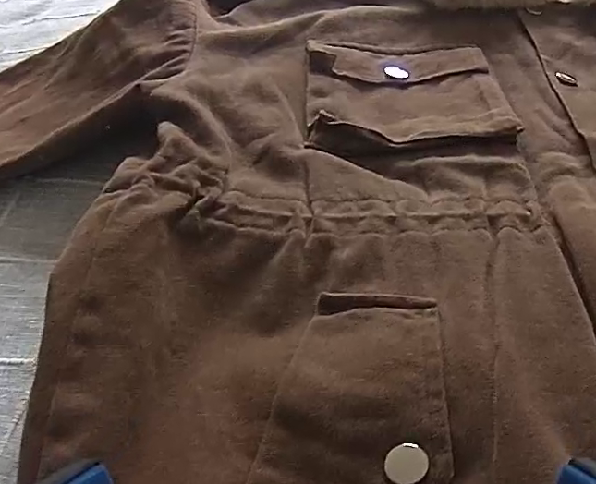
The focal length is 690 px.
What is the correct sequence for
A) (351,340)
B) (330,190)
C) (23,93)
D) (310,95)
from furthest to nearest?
(23,93), (310,95), (330,190), (351,340)

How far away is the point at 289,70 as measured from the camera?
17.70 inches

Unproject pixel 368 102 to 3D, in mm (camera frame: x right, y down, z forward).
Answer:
(43, -87, 420)

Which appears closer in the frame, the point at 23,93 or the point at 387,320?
the point at 387,320

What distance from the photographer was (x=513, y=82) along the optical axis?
428 millimetres

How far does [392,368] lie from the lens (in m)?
0.241

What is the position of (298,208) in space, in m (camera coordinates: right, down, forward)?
(0.000, -0.016, 0.326)

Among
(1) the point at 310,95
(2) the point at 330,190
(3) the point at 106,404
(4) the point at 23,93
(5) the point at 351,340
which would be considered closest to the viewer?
(3) the point at 106,404

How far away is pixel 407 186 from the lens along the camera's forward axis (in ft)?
1.128

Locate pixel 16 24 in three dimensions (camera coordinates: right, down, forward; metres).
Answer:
(-0.284, -0.223, 0.628)

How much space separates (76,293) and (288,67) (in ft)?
0.841

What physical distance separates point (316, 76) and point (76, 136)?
157 millimetres

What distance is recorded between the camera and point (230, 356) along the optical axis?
264 mm

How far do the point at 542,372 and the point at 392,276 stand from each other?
0.079 m

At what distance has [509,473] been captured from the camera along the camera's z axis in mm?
202

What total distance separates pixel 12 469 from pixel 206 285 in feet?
0.370

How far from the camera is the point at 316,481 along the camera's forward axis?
0.217 m

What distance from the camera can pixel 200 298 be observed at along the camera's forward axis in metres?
0.284

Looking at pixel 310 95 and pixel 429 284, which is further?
pixel 310 95

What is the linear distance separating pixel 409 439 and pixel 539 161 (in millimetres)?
199

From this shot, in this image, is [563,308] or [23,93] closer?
[563,308]

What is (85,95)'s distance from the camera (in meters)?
0.449

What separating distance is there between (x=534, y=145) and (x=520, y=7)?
0.197 meters
